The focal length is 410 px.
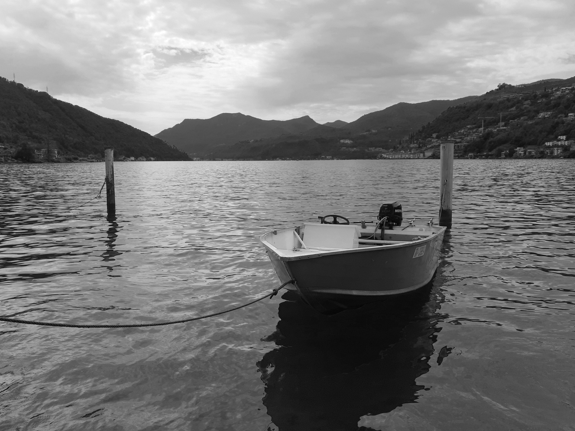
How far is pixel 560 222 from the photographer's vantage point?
19.3 m

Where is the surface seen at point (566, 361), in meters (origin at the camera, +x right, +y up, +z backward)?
(4.28, -2.25, -6.44)

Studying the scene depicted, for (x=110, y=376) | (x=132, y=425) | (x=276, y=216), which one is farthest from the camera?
(x=276, y=216)

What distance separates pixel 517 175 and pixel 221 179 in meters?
43.7

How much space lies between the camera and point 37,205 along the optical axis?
2649 centimetres

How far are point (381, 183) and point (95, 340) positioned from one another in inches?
1788

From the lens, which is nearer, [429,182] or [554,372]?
[554,372]

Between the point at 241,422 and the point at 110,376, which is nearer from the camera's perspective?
the point at 241,422

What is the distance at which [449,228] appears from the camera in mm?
18202

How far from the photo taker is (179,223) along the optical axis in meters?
20.1

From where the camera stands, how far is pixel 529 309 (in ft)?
28.5

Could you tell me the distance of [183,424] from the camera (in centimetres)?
473

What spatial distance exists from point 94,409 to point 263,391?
84.1 inches

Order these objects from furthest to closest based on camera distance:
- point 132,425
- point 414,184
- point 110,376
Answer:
1. point 414,184
2. point 110,376
3. point 132,425

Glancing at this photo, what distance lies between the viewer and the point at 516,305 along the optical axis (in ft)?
29.3

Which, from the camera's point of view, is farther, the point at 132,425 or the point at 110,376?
the point at 110,376

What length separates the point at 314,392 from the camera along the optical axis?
5.49 m

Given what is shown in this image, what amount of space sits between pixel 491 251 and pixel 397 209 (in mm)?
4259

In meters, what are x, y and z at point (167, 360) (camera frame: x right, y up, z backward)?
(-1.87, -2.25, -6.24)

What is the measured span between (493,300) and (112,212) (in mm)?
19240

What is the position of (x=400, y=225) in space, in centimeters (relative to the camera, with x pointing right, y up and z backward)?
(326, -30, -1193)

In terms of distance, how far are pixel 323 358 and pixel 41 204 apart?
26851 millimetres

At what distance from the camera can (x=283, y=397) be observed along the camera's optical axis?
5.38 metres
